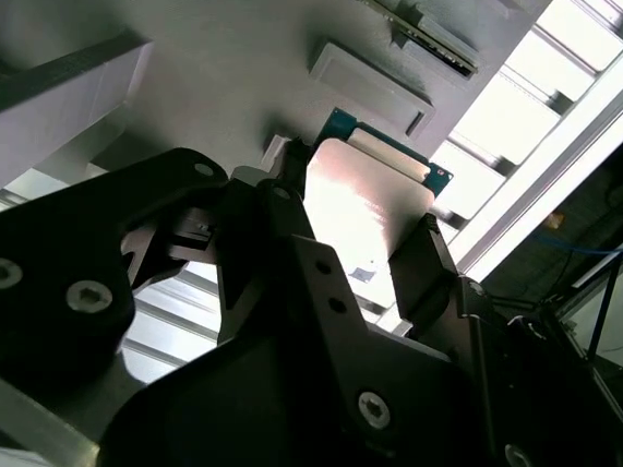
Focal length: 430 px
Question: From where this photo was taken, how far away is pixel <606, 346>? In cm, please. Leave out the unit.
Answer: 124.2

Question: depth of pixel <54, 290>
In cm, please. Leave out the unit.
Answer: 6.5

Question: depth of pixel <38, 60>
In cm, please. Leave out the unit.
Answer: 19.8

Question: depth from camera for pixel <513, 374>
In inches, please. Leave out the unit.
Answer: 3.4

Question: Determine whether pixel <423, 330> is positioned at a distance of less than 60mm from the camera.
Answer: no

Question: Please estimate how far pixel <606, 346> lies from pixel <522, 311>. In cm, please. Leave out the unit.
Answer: 25.1

